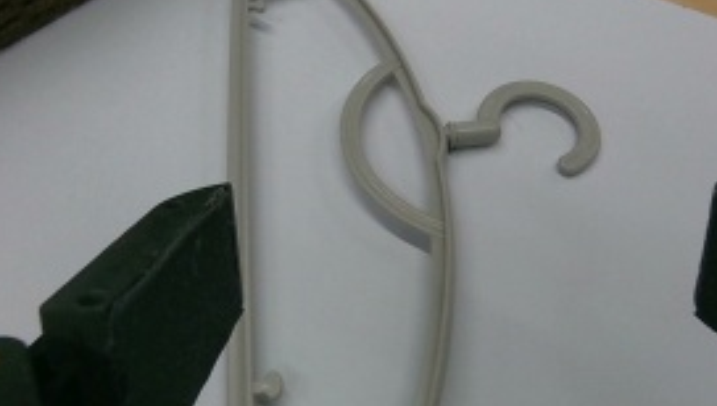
Question: depth of pixel (586, 404)
In inches, please. Round it.
Answer: About 8 inches.

Question: Ranking pixel (22, 127) and pixel (636, 380) by distance from the camera, which comes out farther?
Answer: Pixel (22, 127).

Question: camera to pixel (409, 156) distance pls
In inches, please. Round it.
Answer: About 11 inches.

Question: Which one is more in the foreground, pixel (199, 206) or pixel (291, 61)?
Answer: Pixel (199, 206).

Question: What depth would a depth sensor at the camera report for pixel (486, 64)? In inches, please. Round it.
Answer: About 13 inches.

